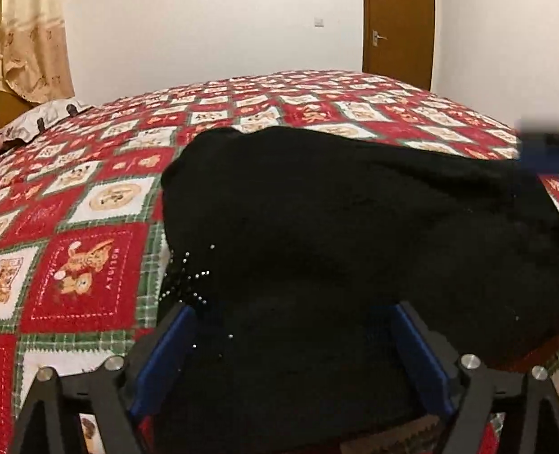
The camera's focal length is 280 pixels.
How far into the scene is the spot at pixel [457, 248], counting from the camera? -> 115 millimetres.
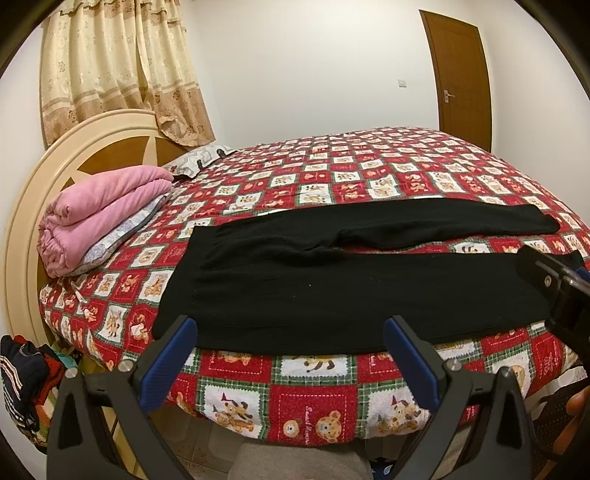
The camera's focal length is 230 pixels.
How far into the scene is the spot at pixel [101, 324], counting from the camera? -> 319 millimetres.
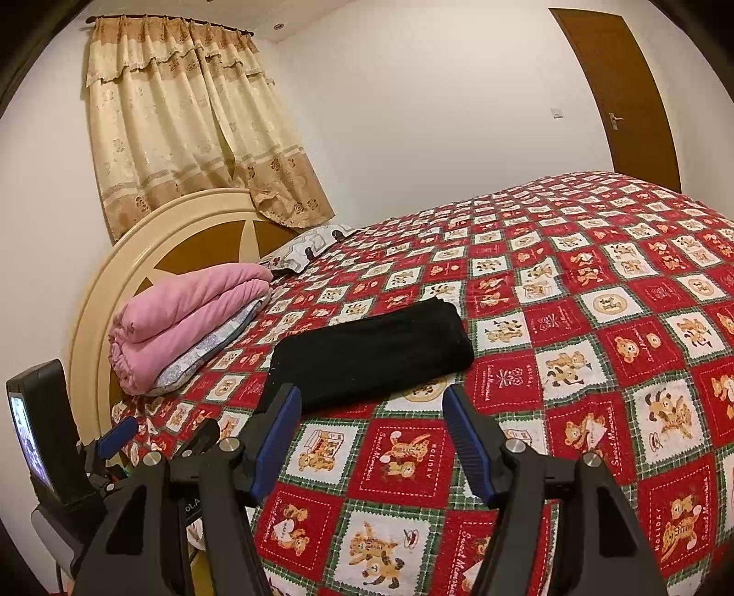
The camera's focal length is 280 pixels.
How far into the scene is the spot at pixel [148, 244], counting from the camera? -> 816 millimetres.
